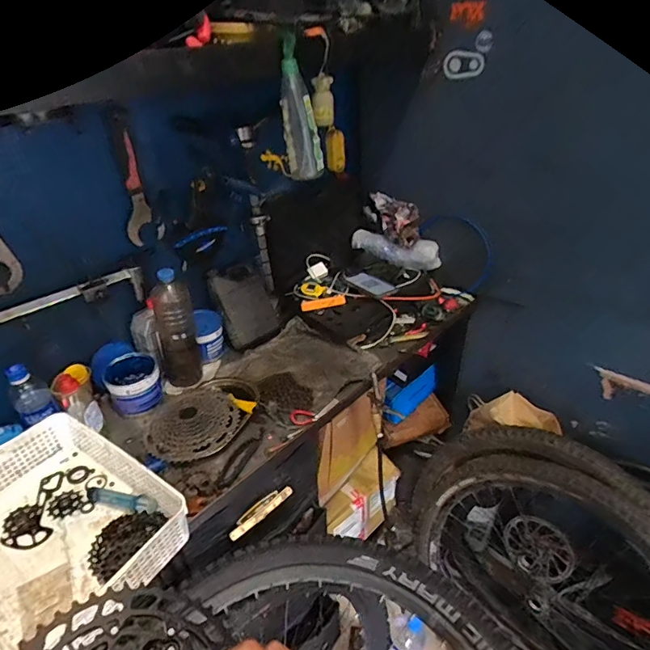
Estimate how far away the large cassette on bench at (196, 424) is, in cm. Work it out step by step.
Edges: (148, 451), (235, 403)
Physical size ≈ 19.1 cm
Size in pixels = √((235 − 148)² + (451 − 403)²) = 99 px
Focal length ≈ 450 px
Depth = focal length × physical size / size in pixels = 450 × 19.1 / 99 = 86.8 cm
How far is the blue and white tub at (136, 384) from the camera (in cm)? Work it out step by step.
Edges: (122, 355), (146, 413)
Physical size ≈ 12.7 cm
Size in pixels = √((146 − 122)² + (413 − 355)²) = 63 px
Depth = focal length × physical size / size in pixels = 450 × 12.7 / 63 = 90.7 cm
